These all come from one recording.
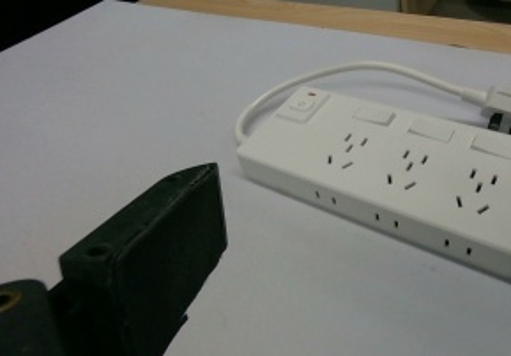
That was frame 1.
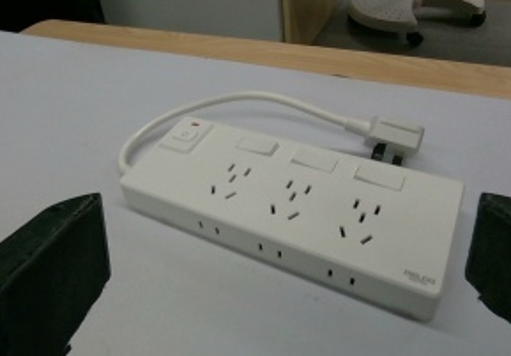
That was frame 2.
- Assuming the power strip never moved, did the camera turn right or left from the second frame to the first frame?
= left
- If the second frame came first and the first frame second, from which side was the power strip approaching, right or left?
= left
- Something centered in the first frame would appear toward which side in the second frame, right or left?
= left
